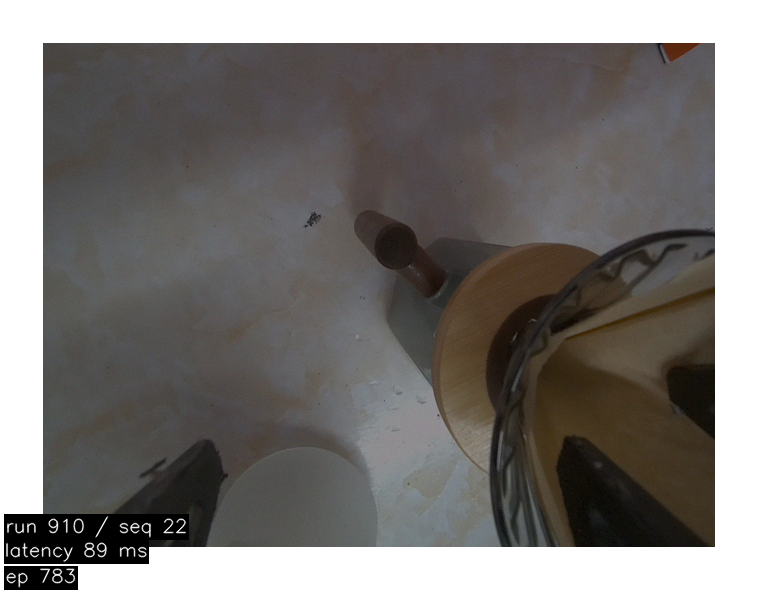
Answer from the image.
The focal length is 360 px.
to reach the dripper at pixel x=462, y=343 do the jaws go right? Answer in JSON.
{"value": true}
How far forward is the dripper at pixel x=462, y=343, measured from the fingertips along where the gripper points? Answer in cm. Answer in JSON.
{"value_cm": 5}
